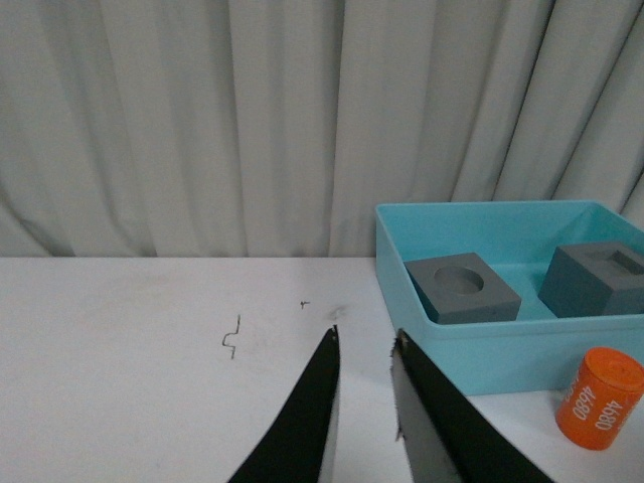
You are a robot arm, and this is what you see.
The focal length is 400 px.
pixel (474,141) camera distance	19.6 inches.
nearer of pixel (329,63) and pixel (421,313)	Pixel (421,313).
depth at pixel (482,373)	14.7 inches.
